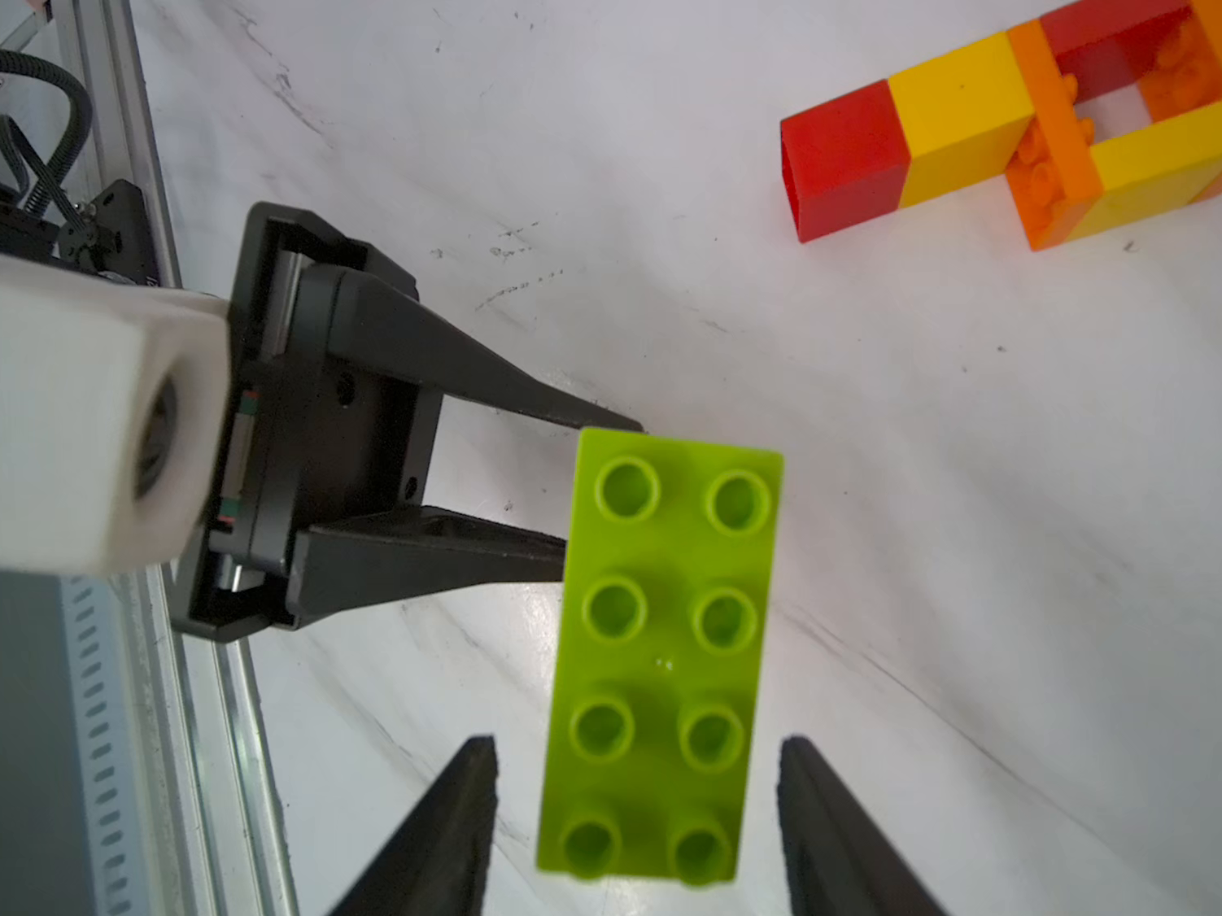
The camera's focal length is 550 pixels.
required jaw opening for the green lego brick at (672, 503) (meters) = 0.03
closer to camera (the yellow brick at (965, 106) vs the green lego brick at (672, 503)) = green lego brick
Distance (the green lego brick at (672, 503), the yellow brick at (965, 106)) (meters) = 0.19
